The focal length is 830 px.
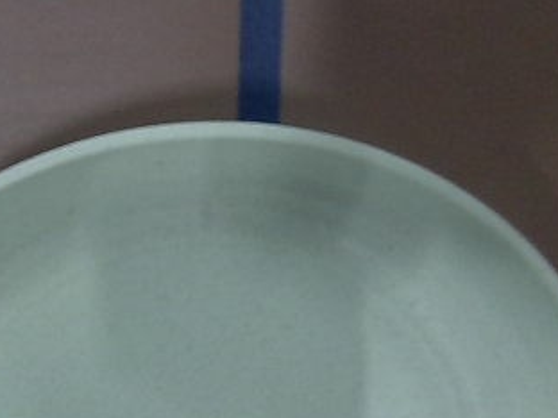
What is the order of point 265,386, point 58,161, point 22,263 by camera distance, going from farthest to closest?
point 265,386
point 22,263
point 58,161

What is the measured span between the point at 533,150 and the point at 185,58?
86mm

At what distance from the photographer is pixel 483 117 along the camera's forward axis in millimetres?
203

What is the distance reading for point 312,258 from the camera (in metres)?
0.200

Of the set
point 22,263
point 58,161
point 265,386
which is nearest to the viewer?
point 58,161

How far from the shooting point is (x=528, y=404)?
0.206 metres

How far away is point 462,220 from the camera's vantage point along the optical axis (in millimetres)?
183

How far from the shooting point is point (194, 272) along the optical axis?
0.647 ft

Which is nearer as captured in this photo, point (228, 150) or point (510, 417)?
point (228, 150)

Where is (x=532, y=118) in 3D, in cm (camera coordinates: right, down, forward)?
(5.9, -2.1, 20.5)

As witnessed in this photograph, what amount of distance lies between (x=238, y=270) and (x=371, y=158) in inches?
1.80

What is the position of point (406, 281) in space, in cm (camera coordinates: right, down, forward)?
(3.0, 1.7, 20.2)

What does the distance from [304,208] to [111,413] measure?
2.79 inches

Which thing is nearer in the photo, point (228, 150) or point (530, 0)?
point (228, 150)

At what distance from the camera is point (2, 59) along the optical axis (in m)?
0.183

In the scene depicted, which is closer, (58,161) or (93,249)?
(58,161)

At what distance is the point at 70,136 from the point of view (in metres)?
0.189

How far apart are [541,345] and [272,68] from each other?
0.292 ft

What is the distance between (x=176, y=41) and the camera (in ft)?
0.618

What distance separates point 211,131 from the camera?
168 millimetres

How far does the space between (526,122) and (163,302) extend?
0.317 feet

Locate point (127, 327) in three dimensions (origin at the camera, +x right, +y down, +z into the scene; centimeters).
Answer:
(-3.7, 2.9, 19.8)
